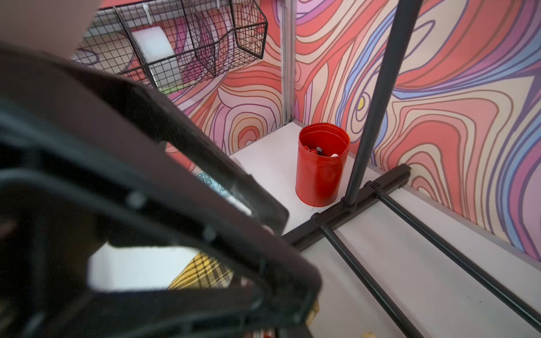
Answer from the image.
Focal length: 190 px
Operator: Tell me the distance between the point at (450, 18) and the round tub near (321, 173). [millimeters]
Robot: 328 millimeters
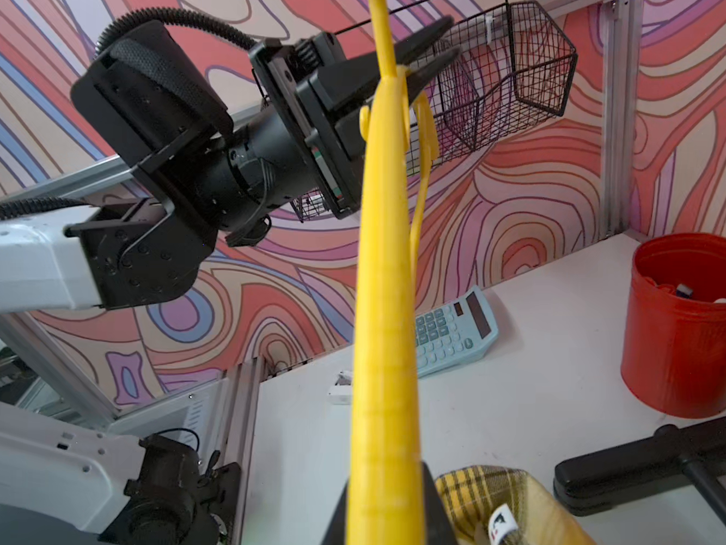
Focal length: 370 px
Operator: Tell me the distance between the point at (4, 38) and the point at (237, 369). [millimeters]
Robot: 521 millimeters
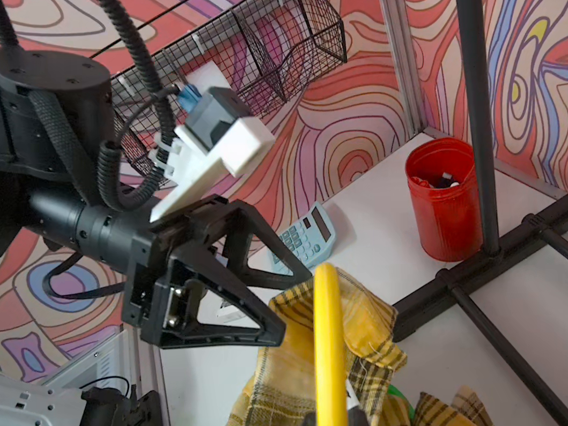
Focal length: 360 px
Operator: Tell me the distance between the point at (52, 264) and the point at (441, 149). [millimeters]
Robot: 710 millimeters
